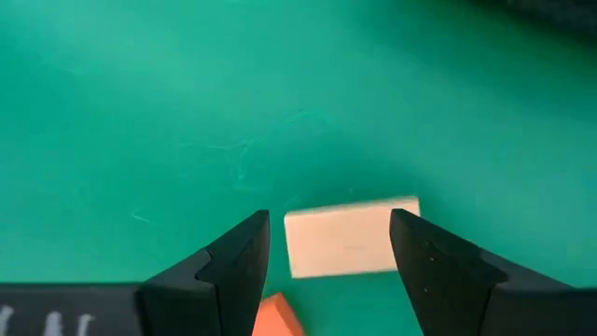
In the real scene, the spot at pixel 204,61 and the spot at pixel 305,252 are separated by 0.109 m, point to point.
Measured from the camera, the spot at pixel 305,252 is 0.137 m away.
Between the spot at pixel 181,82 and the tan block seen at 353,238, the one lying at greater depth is the spot at pixel 181,82.
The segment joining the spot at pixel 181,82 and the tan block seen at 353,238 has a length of 0.118 m.
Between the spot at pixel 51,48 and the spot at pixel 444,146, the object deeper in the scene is the spot at pixel 51,48.
